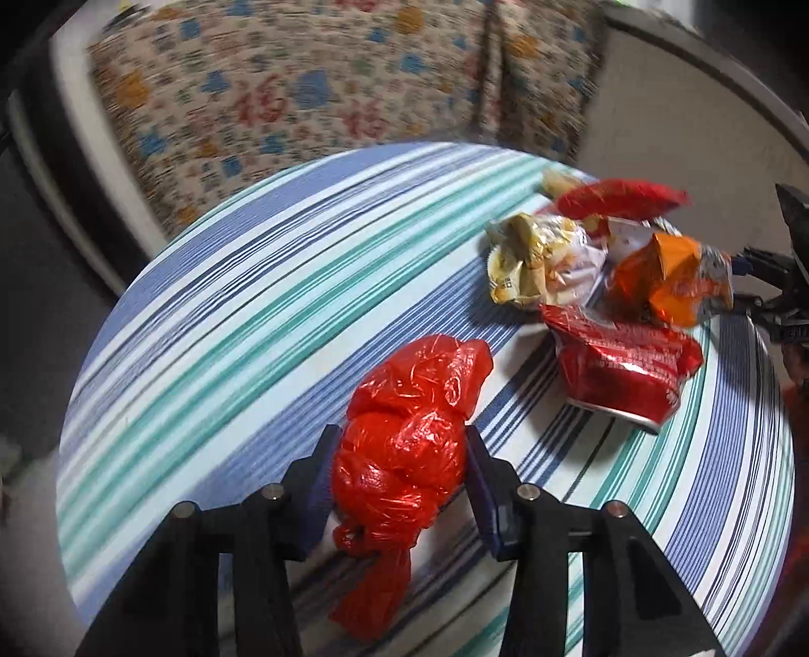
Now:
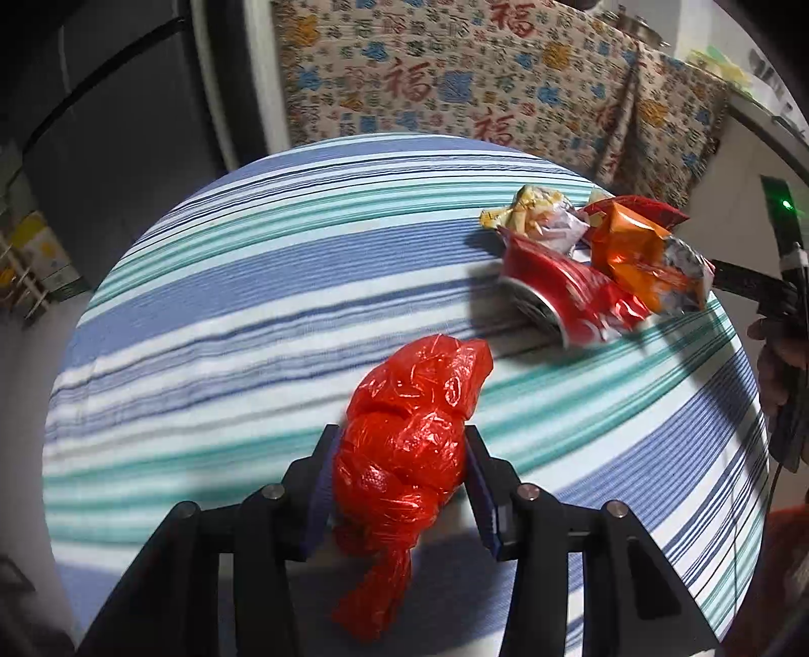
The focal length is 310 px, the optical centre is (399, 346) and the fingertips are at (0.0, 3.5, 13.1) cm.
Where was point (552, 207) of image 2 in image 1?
[571, 247]
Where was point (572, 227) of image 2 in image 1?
[595, 263]
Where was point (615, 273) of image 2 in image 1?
[655, 308]
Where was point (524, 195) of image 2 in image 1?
[533, 239]
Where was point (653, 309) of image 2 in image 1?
[688, 325]
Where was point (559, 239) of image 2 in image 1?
[585, 282]
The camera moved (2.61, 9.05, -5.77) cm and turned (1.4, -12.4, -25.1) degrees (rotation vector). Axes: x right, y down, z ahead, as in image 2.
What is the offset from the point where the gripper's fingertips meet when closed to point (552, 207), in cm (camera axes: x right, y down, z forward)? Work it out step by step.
Match in image 1: (571, 247)
Lens distortion: significant, but it mostly cancels in the depth
Without the rotation = (571, 247) rotated by (-1.4, 12.4, 25.1) degrees = (700, 351)
Disparity in x = 700 - 552 = 148 px
Pixels from centre = 700 - 399 = 301 px
Depth = (focal length * move right - pixels from centre * move ahead) / disparity = (310 * 2.61 - 301 * (-5.77)) / 148 = (809.1 - (-1736.77)) / 148 = 2545.87 / 148 = 17.2 cm
Right of the camera ~ 10.2 cm
Down from the camera ~ -9.2 cm
Offset = (right, down, depth) - fingertips = (10.2, -9.2, 17.2) - (0.0, 3.5, 13.1) = (10.2, -12.7, 4.1) cm
Between the fingers? no
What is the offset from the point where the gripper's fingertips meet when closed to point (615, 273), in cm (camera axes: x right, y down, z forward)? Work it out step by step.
Match in image 1: (655, 308)
Lens distortion: too large to triangulate
Estimated depth ~ 13.9 cm
Right of the camera ~ 12.1 cm
Down from the camera ~ -4.1 cm
Offset = (right, down, depth) - fingertips = (12.1, -4.1, 13.9) - (0.0, 3.5, 13.1) = (12.1, -7.6, 0.8) cm
Between the fingers? no
